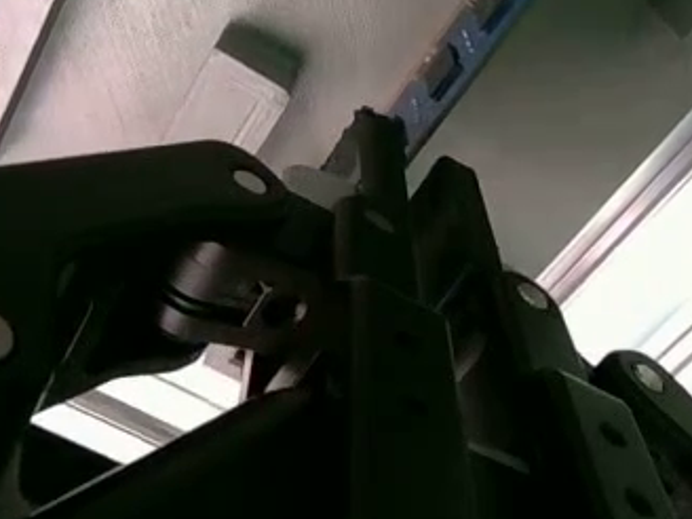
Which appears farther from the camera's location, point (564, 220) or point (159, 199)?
point (564, 220)

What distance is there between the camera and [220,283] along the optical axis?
10.8 centimetres

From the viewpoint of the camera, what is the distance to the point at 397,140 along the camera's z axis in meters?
0.15

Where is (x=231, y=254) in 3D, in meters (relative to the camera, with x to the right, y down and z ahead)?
(-0.015, -0.001, 0.107)

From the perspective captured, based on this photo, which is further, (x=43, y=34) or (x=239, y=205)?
(x=43, y=34)

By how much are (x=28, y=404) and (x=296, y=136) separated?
11.3 cm

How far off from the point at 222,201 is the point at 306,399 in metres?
0.03

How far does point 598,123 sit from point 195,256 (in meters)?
0.10

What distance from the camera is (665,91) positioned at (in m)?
0.17

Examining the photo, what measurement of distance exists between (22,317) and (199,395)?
0.508 ft

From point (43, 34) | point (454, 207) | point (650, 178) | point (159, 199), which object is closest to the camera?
point (159, 199)

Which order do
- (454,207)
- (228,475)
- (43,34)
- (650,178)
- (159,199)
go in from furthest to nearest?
1. (650,178)
2. (43,34)
3. (454,207)
4. (159,199)
5. (228,475)

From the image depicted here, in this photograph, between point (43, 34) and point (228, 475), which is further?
point (43, 34)

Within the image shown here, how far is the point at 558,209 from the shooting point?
187mm

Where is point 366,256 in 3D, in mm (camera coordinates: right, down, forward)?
(3, 0, 112)

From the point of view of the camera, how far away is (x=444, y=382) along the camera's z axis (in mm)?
91

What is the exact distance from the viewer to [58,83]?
0.570 feet

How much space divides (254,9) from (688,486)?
0.12 m

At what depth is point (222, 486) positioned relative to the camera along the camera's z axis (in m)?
0.08

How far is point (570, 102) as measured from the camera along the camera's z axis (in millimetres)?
172

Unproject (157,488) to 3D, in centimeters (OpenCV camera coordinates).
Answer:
(-1.6, 2.0, 7.3)

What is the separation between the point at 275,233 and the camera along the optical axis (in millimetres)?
115

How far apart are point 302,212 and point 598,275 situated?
0.11 m
